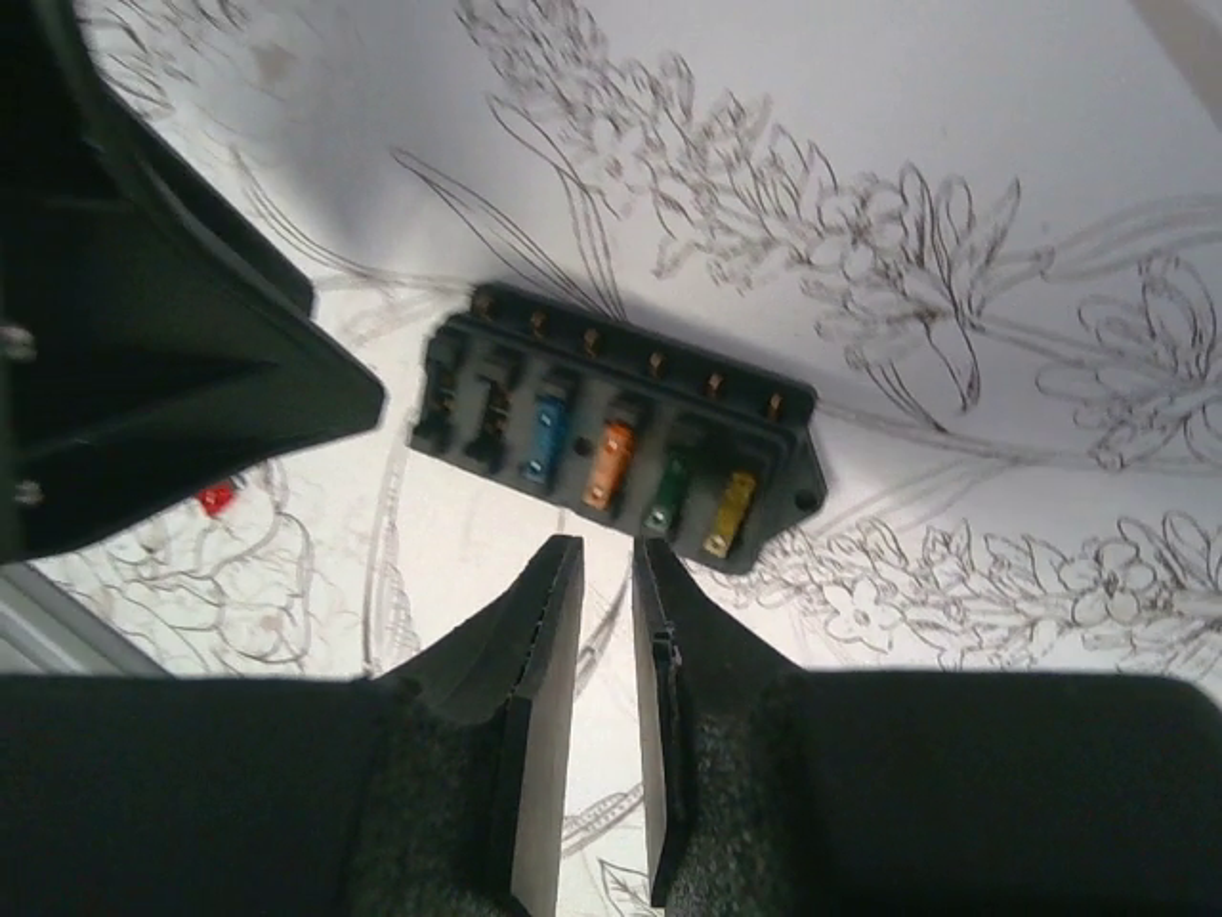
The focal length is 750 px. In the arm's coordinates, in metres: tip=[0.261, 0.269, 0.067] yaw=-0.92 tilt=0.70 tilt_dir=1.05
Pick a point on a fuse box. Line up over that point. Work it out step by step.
Fuse box: at (646, 434)
Where the gripper would land: (635, 508)
Error right in the picture ~ 0.003 m
Error up in the picture ~ 0.018 m
Picture right, in the arm's axes = (cos(yaw), sin(yaw)) = (cos(-0.92), sin(-0.92)) = (0.606, -0.796)
Picture up, in the arm's axes = (-sin(yaw), cos(yaw)) = (0.796, 0.606)
Move = error right * picture right + error up * picture up = 0.003 * (0.606, -0.796) + 0.018 * (0.796, 0.606) = (0.016, 0.009) m
New position = tip + move = (0.261, 0.269) + (0.016, 0.009) = (0.277, 0.278) m
Distance to move = sqrt(0.016**2 + 0.009**2) = 0.018 m
Already lined up (within 0.02 m)? 0.018 < 0.02, so yes
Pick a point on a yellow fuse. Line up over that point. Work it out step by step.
Yellow fuse: at (736, 501)
Where the gripper would land: (635, 508)
Error right in the picture ~ 0.024 m
Error up in the picture ~ 0.005 m
Picture right, in the arm's axes = (cos(yaw), sin(yaw)) = (cos(-0.92), sin(-0.92)) = (0.606, -0.796)
Picture up, in the arm's axes = (-sin(yaw), cos(yaw)) = (0.796, 0.606)
Move = error right * picture right + error up * picture up = 0.024 * (0.606, -0.796) + 0.005 * (0.796, 0.606) = (0.019, -0.016) m
New position = tip + move = (0.261, 0.269) + (0.019, -0.016) = (0.280, 0.253) m
Distance to move = sqrt(0.019**2 + (-0.016)**2) = 0.025 m
Already lined up (within 0.02 m)? 0.025 >= 0.02, so no
